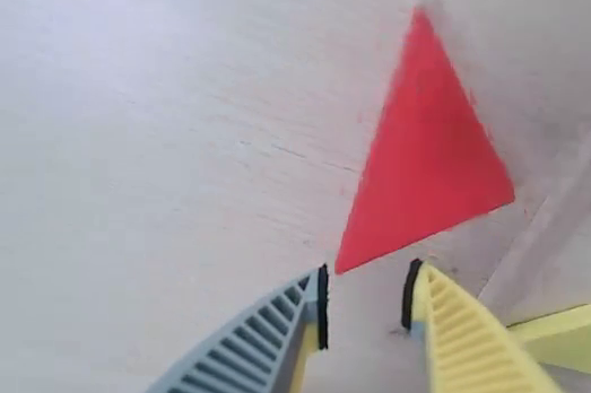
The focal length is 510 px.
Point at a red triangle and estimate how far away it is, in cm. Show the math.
Position in the image: (435, 174)
Edge pixels: (374, 139), (511, 183)
Size in pixels = sqrt((511 - 374)**2 + (183 - 139)**2) = 144 px
True size ~ 4.4 cm
Depth = focal length * true size / size in pixels = 510 * 4.4 / 144 = 15.6 cm
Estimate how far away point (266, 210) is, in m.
0.17
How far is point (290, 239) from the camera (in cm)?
18.3
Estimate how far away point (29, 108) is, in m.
0.16
